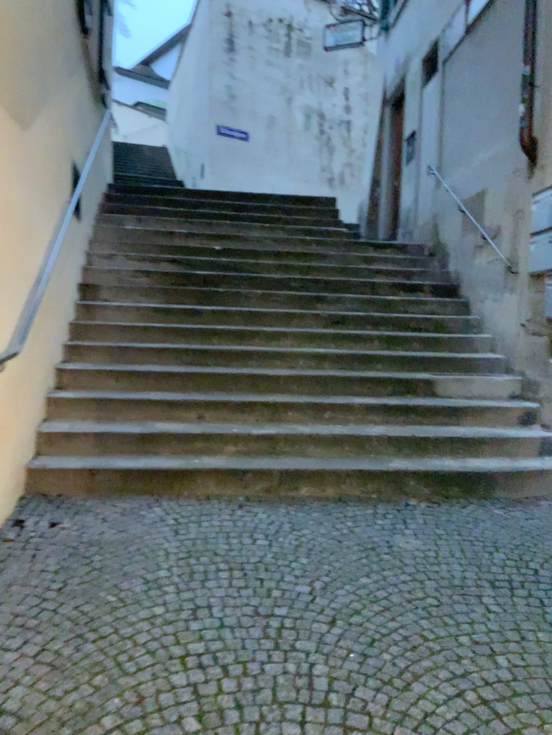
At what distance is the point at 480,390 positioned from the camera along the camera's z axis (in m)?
4.62

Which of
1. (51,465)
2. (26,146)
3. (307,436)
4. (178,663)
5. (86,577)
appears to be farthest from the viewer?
(307,436)

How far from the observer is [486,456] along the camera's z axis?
13.4 ft

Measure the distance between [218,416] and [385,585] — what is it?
6.15 feet

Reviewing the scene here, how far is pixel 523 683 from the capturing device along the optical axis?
2000 mm

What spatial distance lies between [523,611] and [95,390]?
9.81 feet

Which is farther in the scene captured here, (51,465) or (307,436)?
(307,436)

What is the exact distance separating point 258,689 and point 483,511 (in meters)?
2.09

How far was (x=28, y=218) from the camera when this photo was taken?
294cm

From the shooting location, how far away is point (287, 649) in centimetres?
212

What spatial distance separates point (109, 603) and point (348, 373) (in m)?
2.84

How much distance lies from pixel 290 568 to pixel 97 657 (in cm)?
99

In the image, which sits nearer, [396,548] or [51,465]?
[396,548]

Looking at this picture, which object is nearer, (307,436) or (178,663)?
(178,663)

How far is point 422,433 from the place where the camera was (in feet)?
13.8

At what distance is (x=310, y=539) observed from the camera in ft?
10.1

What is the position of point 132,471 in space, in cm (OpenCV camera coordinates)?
(-88, 69, 376)

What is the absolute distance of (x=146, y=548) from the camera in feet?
9.34

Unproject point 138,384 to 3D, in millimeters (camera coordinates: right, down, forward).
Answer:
(-984, 182, 4395)

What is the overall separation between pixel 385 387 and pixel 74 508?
2.41 meters

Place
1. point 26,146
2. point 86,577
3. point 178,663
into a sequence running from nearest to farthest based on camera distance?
1. point 178,663
2. point 86,577
3. point 26,146

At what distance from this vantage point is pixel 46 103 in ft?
11.0

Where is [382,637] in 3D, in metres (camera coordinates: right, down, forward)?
(0.39, 1.01, 2.22)
